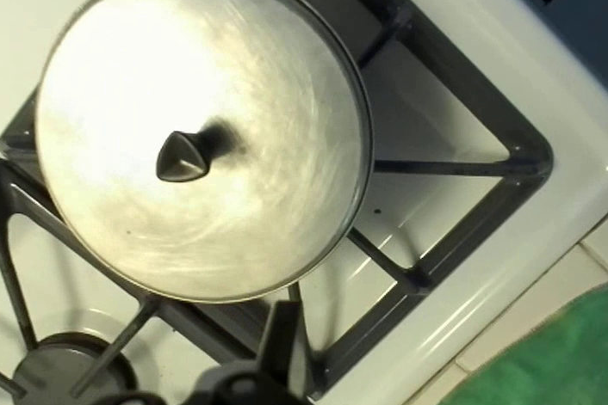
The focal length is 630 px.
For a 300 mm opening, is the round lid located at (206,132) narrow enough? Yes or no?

Yes

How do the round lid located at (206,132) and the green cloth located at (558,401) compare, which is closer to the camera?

The round lid

